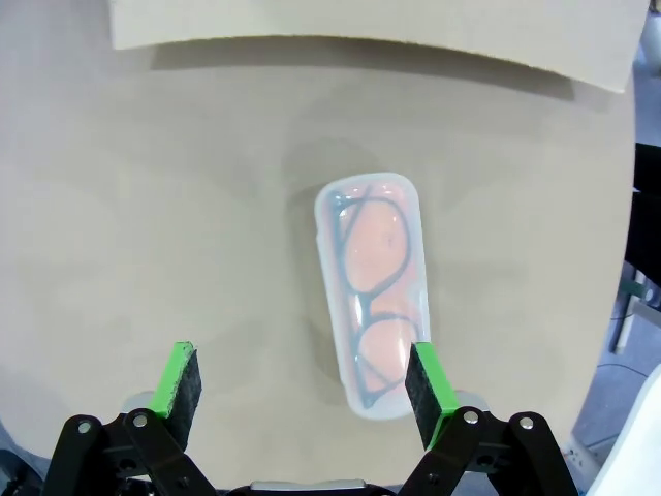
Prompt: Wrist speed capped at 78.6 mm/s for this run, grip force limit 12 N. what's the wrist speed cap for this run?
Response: 78.6 mm/s

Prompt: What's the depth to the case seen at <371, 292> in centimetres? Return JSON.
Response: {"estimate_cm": 24.8}

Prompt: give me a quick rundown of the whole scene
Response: A two-finger gripper with black and green tips is open over a pale beige surface. A translucent case with a pair of glasses inside lies on it, close to the right finger. There's a pale curved-edge panel at the top and some floor and clutter off to the right.

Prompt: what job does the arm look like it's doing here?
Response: Probably picking up or placing an item

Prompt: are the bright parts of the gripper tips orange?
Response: No, they're bright green

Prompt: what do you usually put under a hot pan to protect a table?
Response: A trivet or heat mat

